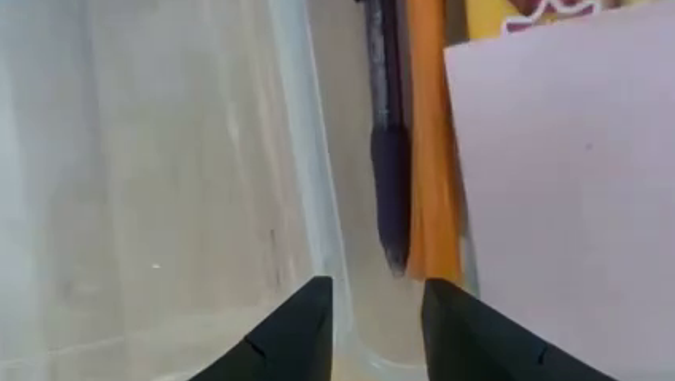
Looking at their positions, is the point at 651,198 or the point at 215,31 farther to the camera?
the point at 215,31

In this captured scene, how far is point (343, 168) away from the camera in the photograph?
169mm

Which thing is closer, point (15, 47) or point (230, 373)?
point (230, 373)

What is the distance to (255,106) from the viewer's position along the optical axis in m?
0.18

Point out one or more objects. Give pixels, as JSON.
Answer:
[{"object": "orange pencil", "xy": [427, 101]}]

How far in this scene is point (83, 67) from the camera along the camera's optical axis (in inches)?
7.95

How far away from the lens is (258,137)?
179 mm

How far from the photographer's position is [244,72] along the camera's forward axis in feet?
0.58

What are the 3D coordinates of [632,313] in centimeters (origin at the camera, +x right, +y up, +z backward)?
(6.3, -2.6, -10.9)

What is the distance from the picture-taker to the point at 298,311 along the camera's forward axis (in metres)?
0.09

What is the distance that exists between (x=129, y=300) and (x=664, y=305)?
0.19m

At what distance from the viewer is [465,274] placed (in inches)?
4.97

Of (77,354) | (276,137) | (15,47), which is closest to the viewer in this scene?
(276,137)

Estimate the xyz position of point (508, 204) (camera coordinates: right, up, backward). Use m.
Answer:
(0.037, -0.003, -0.111)

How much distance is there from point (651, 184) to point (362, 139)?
0.277 feet

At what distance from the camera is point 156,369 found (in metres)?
0.22

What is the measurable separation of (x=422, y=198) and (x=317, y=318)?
0.06m
